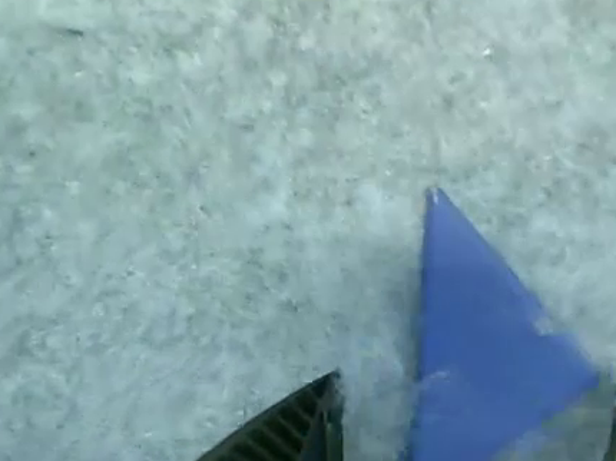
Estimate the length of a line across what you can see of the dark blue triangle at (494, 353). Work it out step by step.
Physical size ≈ 3.1 cm
Edge pixels: (417, 346), (592, 362)
Size in pixels = sqrt((592 - 417)^2 + (362 - 346)^2) = 176 px
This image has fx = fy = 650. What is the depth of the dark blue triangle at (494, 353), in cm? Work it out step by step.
Distance from the camera = focal length * physical size / size in pixels = 650 * 3.1 / 176 = 11.4 cm
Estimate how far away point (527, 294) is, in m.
0.116
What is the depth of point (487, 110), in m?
0.111
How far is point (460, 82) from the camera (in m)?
0.110
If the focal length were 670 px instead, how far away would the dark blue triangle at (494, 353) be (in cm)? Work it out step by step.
Distance from the camera = focal length * physical size / size in pixels = 670 * 3.1 / 176 = 11.8 cm
